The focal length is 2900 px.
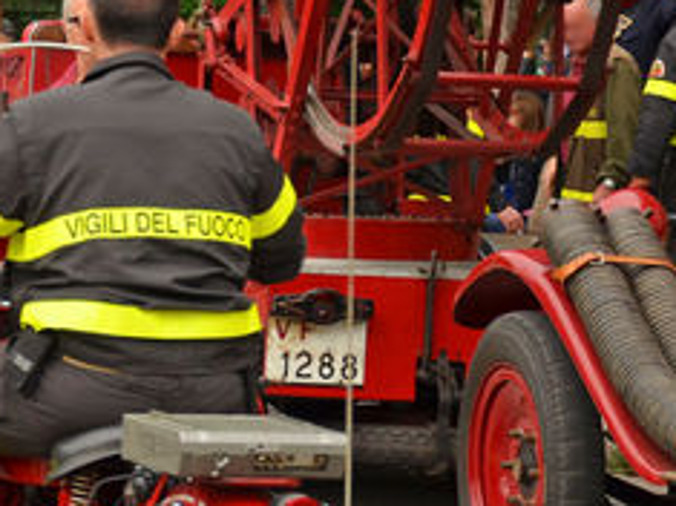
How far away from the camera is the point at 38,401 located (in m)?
5.77

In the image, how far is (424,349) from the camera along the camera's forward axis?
10.8 meters

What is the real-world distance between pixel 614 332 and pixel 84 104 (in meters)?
3.01

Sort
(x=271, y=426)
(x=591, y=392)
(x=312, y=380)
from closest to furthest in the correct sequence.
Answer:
(x=271, y=426)
(x=591, y=392)
(x=312, y=380)

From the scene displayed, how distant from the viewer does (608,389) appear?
8358 mm

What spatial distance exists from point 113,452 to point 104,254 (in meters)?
0.40

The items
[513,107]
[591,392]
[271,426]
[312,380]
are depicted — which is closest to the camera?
[271,426]

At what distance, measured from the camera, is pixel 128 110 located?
19.0 ft

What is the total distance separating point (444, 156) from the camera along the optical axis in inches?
434

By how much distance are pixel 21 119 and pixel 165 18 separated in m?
0.37

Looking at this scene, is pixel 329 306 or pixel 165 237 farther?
pixel 329 306

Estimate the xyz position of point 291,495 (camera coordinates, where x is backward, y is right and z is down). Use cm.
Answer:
(-529, -8, 44)

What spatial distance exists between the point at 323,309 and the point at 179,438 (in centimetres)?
532

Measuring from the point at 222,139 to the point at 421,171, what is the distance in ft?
20.3

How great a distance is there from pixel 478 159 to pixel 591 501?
10.0 feet

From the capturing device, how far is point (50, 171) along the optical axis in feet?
18.8

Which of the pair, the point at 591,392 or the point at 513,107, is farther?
the point at 513,107

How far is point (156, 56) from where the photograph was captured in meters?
5.93

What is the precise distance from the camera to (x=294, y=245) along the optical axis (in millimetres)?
6100

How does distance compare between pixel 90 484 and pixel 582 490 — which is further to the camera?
pixel 582 490

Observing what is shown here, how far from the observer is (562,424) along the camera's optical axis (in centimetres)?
852

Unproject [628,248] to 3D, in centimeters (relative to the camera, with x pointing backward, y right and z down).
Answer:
(-875, 87, -1)

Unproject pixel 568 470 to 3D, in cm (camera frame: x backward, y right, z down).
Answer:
(-845, 67, 63)
